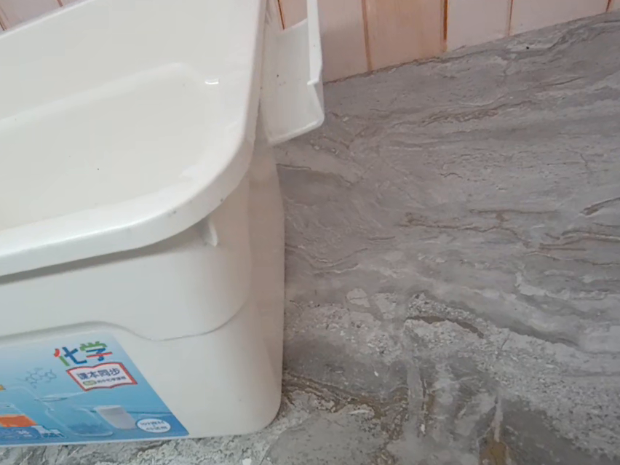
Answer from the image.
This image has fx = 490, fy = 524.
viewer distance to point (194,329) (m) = 0.185
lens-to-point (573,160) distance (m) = 0.375
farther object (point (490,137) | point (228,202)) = point (490,137)
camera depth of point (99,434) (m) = 0.251
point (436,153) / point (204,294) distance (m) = 0.278
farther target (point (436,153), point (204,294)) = point (436,153)
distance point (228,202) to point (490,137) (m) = 0.291
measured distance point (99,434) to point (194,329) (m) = 0.124
